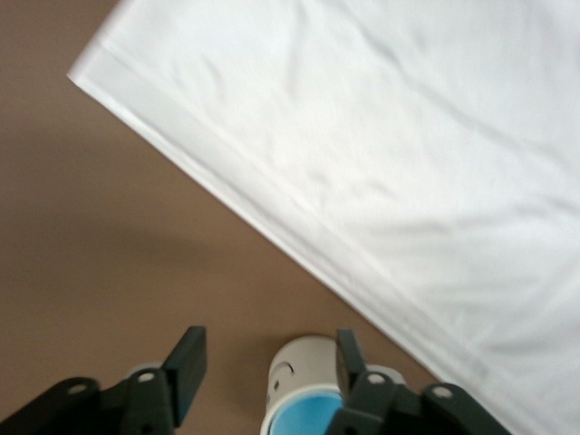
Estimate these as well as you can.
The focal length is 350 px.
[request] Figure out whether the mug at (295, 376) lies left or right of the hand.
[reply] Right, as far as I can tell.
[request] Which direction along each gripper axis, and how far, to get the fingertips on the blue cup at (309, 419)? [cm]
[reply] It's 2.2 centimetres to the right, 8.6 centimetres down and 7.8 centimetres forward.
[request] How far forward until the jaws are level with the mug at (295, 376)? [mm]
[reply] 102 millimetres.
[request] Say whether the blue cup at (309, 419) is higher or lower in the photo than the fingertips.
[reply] The blue cup at (309, 419) is lower in the photo.
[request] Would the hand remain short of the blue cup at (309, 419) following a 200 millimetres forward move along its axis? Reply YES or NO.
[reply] NO
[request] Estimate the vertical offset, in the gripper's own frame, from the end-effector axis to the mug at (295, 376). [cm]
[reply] The up/down move of the end effector in its own frame that lines it up with the mug at (295, 376) is 6.8 centimetres down.
